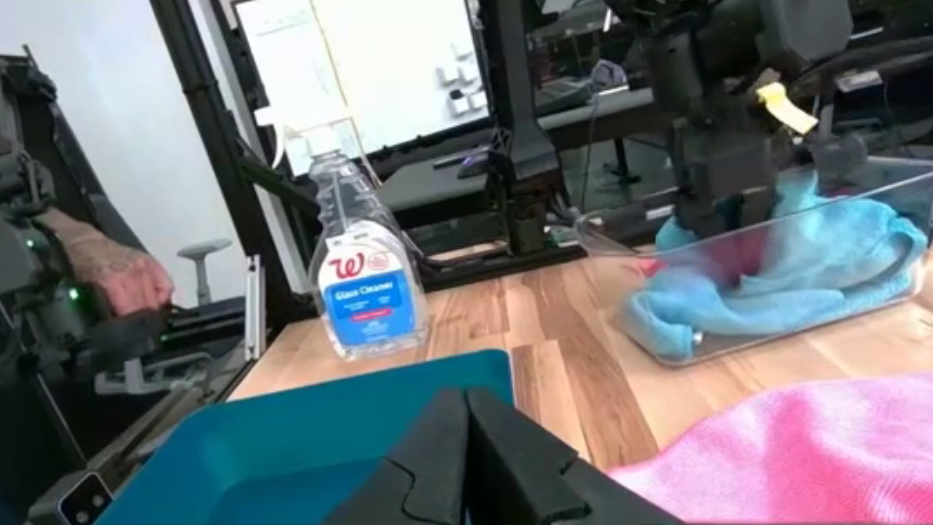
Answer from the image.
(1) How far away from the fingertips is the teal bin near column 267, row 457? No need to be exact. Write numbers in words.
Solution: Thirty-eight centimetres.
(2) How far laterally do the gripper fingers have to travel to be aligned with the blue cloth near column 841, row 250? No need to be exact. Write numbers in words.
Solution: Right by thirty centimetres.
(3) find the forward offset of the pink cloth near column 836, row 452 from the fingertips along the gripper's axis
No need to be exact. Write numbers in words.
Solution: Fifteen centimetres.
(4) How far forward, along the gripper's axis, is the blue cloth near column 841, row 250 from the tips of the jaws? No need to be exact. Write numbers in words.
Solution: Thirty centimetres.
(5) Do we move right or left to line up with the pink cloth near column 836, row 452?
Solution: Right.
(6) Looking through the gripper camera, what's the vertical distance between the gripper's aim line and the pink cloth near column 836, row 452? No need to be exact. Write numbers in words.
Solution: Down by eleven centimetres.
